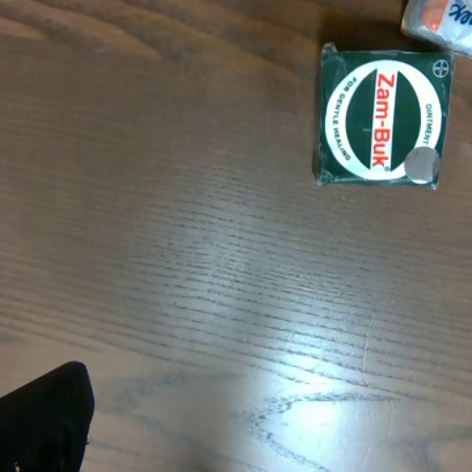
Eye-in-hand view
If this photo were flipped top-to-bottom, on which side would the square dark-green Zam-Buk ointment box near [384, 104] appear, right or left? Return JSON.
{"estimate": "right"}
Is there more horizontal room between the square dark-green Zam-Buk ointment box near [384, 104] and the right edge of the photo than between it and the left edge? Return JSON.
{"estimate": "no"}
